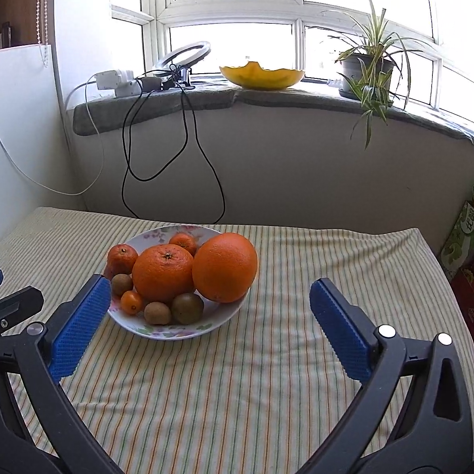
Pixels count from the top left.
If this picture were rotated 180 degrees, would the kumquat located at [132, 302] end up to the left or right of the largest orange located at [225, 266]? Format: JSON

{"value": "right"}

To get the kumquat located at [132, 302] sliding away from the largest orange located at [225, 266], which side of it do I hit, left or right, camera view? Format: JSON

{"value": "right"}

